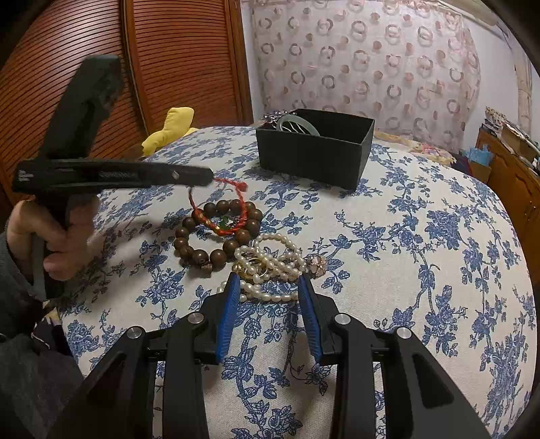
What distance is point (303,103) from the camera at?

approx. 1881 millimetres

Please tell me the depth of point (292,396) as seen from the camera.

approx. 88 millimetres

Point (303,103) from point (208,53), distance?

approx. 1303 millimetres

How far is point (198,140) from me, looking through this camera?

approx. 405 millimetres

